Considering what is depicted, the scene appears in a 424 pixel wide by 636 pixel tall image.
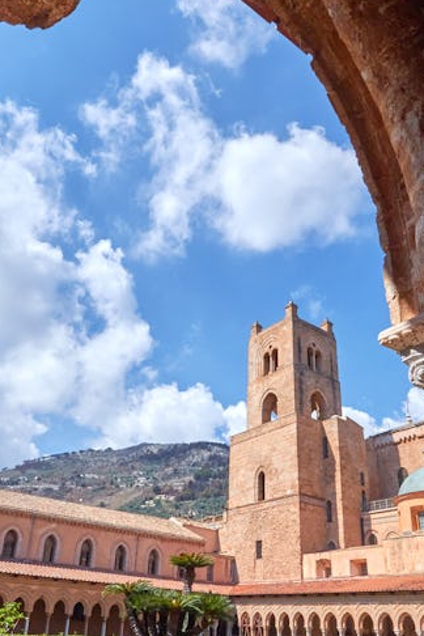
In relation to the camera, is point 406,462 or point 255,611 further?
point 406,462

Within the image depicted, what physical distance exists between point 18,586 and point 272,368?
22.0 meters

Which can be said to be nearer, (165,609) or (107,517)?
(165,609)

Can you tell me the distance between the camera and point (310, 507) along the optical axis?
31188mm

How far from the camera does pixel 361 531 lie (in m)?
32.0

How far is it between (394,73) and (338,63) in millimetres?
655

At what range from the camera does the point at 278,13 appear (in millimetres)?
3249

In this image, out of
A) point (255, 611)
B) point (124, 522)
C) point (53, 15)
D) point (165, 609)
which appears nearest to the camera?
point (53, 15)

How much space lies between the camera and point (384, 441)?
1472 inches

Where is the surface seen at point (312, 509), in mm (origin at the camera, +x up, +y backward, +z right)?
(-11286, -31199, 5869)

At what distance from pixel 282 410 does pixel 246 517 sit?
7.28 metres

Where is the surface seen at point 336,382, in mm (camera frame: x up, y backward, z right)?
(-4714, -38781, 8782)

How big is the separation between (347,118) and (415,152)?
84 centimetres

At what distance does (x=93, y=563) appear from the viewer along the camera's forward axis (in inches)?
1115

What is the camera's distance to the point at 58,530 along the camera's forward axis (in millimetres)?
27789

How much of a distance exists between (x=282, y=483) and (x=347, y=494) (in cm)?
394

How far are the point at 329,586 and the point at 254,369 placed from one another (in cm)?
1837

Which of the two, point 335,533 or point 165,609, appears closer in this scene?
point 165,609

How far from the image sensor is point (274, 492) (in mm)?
32703

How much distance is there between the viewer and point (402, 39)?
2.76 meters

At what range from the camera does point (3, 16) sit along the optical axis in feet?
5.61

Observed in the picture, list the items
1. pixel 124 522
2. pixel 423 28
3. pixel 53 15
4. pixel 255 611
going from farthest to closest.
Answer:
1. pixel 124 522
2. pixel 255 611
3. pixel 423 28
4. pixel 53 15

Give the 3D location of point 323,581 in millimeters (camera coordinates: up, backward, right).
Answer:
(-12084, -23929, 5131)
